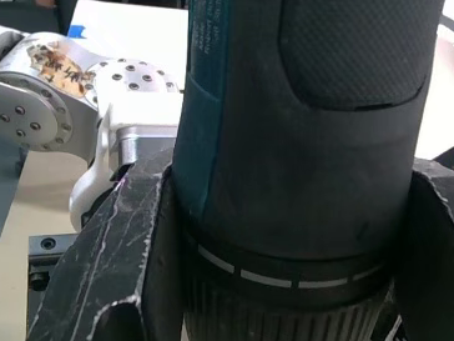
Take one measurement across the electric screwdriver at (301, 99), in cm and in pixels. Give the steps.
Physical size: about 3.4 cm
Edge pixels: (186, 91), (423, 108)
Apparent size = sqrt((423 - 186)^2 + (108 - 91)^2) = 238 px
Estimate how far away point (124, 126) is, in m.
0.210
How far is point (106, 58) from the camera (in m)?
0.275
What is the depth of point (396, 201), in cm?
7.4
